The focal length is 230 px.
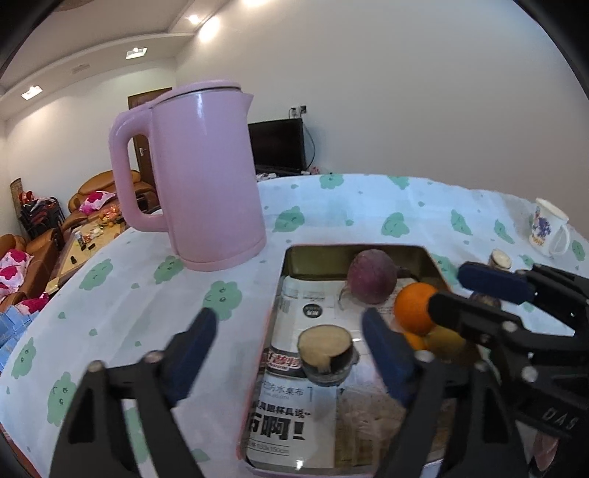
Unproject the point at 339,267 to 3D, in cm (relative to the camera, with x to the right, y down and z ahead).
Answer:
(5.5, 1.7, 23.7)

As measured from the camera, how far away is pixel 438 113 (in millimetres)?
906

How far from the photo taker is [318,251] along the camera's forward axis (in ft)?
0.76

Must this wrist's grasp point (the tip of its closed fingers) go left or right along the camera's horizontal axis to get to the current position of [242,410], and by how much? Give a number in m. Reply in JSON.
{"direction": "left", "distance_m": 0.031}

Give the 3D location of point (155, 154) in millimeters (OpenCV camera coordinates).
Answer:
(-156, -113, 212)

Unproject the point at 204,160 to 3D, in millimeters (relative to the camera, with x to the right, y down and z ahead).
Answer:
(-92, -100, 219)

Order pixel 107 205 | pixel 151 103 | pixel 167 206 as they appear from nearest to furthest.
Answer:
pixel 151 103, pixel 167 206, pixel 107 205

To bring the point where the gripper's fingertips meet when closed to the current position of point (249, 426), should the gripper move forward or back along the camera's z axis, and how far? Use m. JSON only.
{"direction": "back", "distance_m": 0.029}

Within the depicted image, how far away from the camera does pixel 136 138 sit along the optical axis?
9.413 ft

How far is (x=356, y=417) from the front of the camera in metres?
0.12

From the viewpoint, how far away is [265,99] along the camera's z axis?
178.2 cm

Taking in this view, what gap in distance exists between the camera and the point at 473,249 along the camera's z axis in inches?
10.52

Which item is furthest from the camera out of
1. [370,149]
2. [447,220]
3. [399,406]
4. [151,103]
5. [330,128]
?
[330,128]

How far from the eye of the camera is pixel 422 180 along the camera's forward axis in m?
0.37

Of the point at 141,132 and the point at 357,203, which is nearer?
the point at 141,132

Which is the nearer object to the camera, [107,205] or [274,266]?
[274,266]

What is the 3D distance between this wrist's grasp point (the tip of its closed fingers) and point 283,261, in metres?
0.08

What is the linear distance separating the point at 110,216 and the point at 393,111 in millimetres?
2261

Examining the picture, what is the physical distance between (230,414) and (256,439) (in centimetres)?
2.7

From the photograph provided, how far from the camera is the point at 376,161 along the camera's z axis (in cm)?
137.0

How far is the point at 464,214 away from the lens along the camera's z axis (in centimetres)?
33.6

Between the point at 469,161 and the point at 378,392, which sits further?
the point at 469,161

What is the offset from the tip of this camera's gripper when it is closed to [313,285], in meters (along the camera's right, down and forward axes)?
(0.026, 0.002, 0.105)

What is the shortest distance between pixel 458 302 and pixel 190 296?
248 mm

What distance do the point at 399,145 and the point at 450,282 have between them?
1.31 meters

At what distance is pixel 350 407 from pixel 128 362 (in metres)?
0.20

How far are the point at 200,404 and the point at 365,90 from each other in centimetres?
167.3
